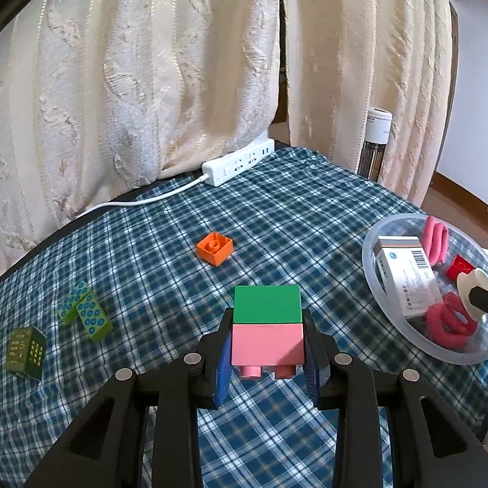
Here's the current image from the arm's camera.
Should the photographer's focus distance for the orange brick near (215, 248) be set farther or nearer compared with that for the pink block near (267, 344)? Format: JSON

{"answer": "farther"}

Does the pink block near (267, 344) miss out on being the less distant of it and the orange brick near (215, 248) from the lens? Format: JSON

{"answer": "no"}

